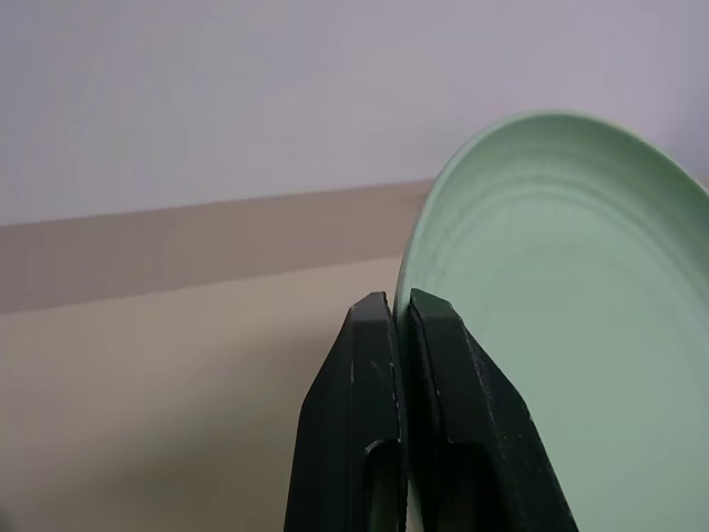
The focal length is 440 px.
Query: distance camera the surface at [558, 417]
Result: 13.0 centimeters
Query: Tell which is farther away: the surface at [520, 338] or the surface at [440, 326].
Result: the surface at [520, 338]
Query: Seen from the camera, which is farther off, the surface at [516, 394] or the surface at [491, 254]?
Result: the surface at [491, 254]
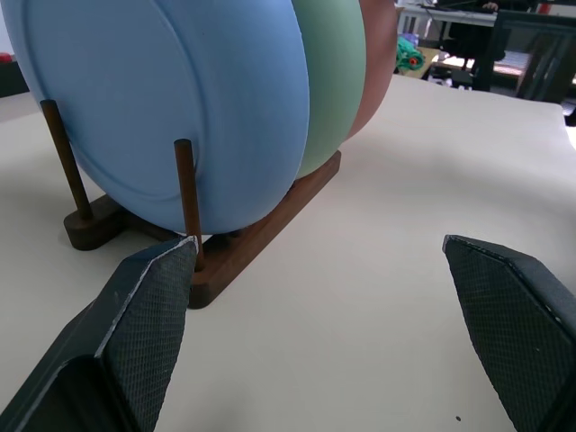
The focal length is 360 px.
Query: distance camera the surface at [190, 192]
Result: 17.4 centimeters
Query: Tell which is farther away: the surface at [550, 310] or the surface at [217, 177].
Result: the surface at [217, 177]
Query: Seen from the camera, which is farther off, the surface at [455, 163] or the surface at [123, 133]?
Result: the surface at [455, 163]
